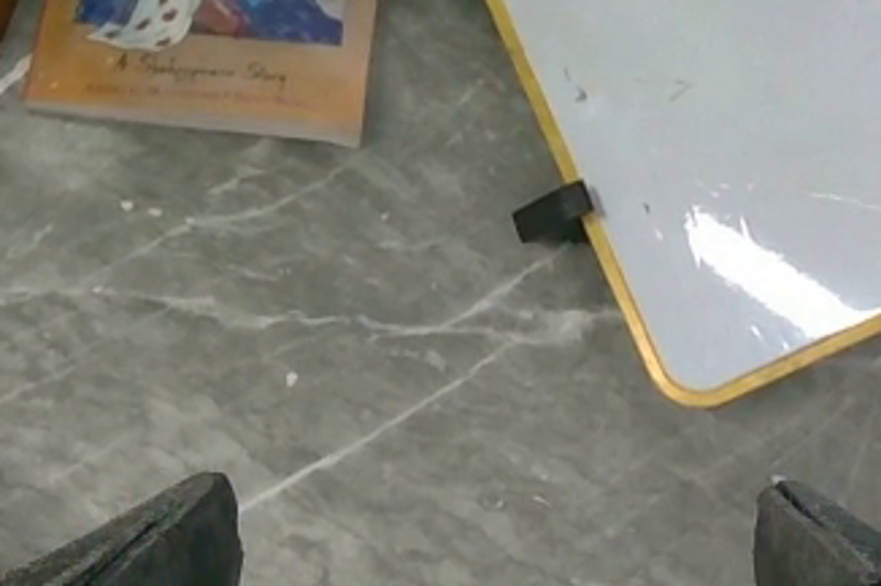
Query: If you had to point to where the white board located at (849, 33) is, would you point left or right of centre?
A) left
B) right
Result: B
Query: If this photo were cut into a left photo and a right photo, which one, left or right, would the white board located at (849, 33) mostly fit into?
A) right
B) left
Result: A
